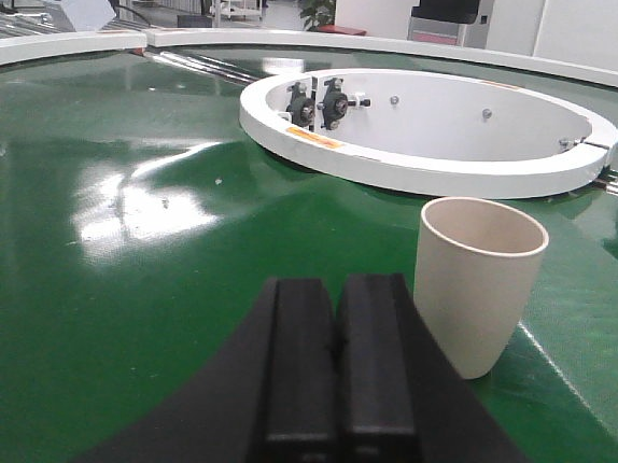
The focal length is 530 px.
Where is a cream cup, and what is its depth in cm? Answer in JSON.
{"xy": [479, 285], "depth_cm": 30.9}
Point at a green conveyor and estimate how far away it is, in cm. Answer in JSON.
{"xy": [163, 216], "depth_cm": 50.9}
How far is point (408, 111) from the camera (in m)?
1.144
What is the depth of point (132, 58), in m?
1.164
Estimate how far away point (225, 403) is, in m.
0.078
